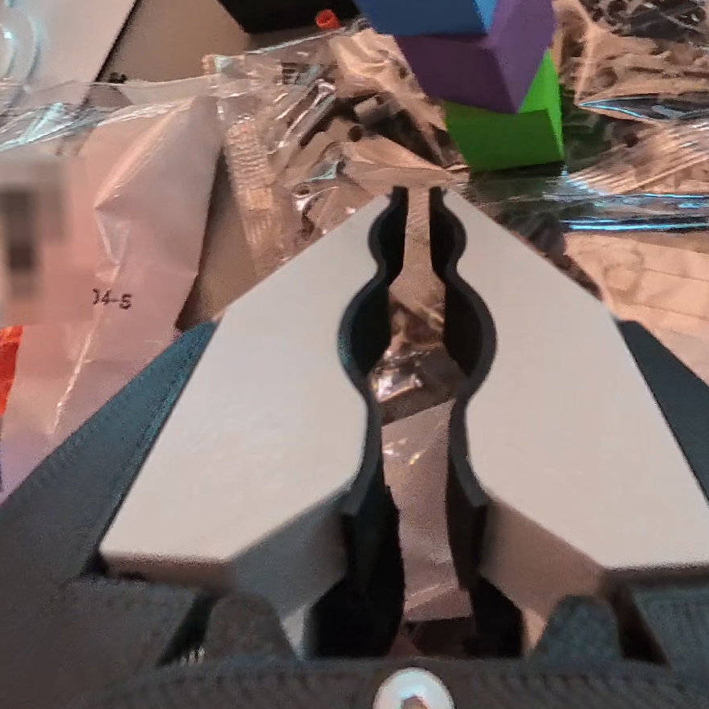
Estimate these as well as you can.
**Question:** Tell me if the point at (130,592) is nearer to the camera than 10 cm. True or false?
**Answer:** true

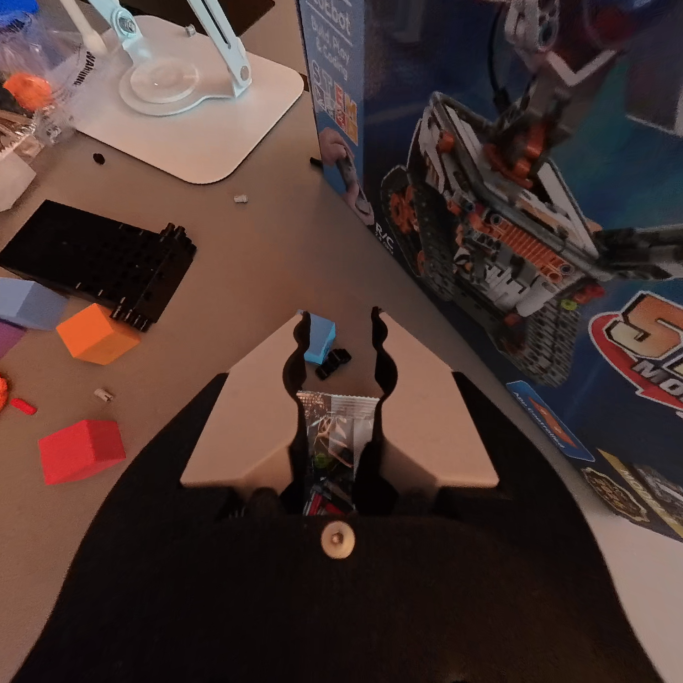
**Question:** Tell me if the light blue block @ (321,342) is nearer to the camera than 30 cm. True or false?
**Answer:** true

